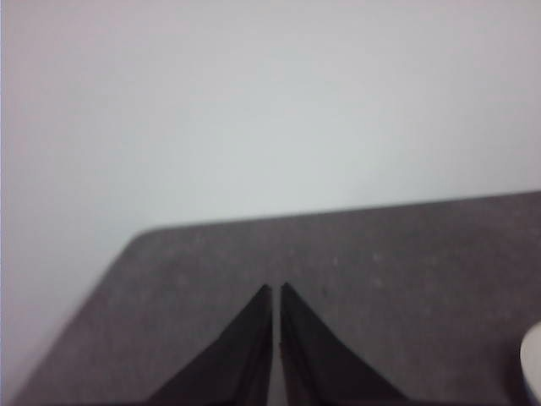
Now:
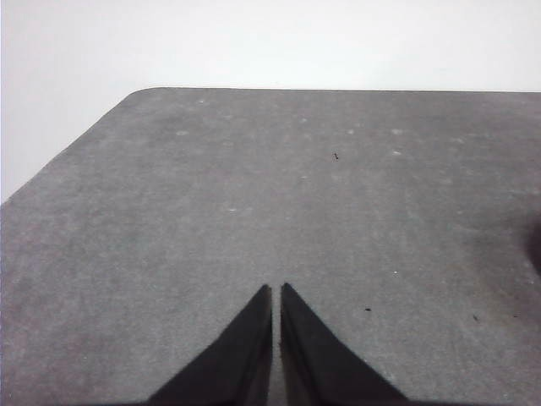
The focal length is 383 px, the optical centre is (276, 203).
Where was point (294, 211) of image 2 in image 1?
hidden
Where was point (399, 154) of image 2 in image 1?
[379, 283]
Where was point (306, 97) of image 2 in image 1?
[291, 223]
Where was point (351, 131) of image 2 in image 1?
[334, 260]
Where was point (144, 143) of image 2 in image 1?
[148, 297]
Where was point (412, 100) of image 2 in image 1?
[386, 216]
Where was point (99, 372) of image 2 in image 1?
out of view
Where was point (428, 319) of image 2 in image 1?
out of view
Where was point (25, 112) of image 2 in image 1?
[34, 263]
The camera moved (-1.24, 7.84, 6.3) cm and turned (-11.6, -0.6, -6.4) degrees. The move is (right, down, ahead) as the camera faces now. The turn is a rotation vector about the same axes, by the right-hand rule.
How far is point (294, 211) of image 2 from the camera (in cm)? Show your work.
Match in image 1: hidden, so can't triangulate
Depth by eye ≈ 37.1 cm
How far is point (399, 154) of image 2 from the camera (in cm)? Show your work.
Match in image 1: (379, 283)
Lens distortion: small
Corrected for the turn = (379, 283) rotated by (11.6, 0.6, 6.4) degrees = (376, 215)
Disparity in y = 215 - 154 = 61 px
Pixels from centre = 215 - 203 = 12 px
Depth = (focal length × move down - pixels from centre × move ahead) / disparity = (383 × 7.84 - 12 × 6.3) / 61 = (3002.72 - 75.6) / 61 = 2927.12 / 61 = 48.0 cm
